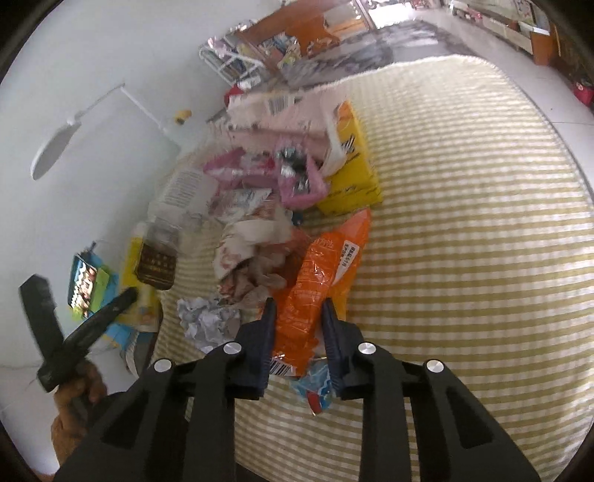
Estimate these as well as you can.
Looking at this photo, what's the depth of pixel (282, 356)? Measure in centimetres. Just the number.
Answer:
11.3
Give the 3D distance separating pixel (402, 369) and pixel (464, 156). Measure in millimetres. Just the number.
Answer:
196
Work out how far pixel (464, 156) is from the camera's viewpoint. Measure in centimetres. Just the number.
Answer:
15.7
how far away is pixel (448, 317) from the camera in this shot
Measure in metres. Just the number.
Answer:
0.128
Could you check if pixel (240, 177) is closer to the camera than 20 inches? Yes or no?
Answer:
Yes.
